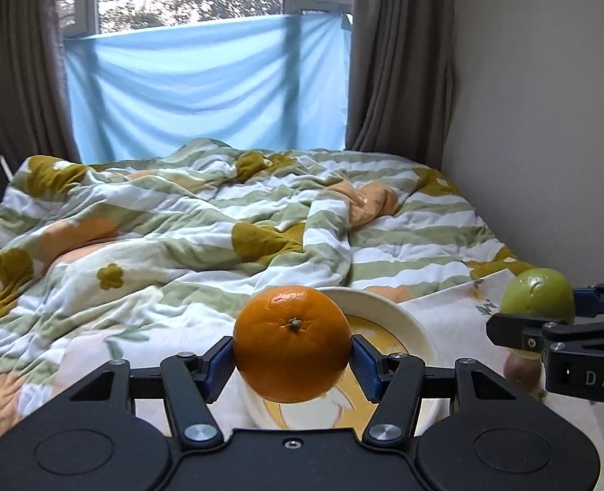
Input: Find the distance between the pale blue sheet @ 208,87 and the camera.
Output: 1.226 m
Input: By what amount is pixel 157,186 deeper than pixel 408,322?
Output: 0.507 m
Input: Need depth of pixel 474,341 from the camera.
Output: 0.332 m
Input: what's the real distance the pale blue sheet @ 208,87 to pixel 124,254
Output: 0.928 m
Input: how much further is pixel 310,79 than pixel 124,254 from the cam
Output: 0.655 m
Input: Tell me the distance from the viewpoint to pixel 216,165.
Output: 1.036 m
